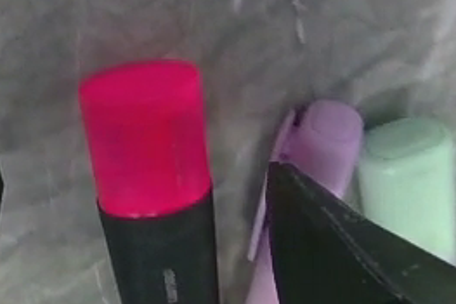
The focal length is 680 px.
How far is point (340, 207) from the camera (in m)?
0.114
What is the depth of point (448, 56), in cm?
16.8
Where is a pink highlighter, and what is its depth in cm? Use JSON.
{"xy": [321, 132], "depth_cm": 15.4}
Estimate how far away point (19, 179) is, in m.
0.165
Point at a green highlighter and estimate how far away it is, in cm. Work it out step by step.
Pixel: (406, 167)
Edge pixels: (361, 191), (455, 191)
Span in the image = 455 - 361 = 94 px
Actual span ≈ 2.4 cm
Depth = focal length × actual span / span in the image = 680 × 2.4 / 94 = 17.4 cm
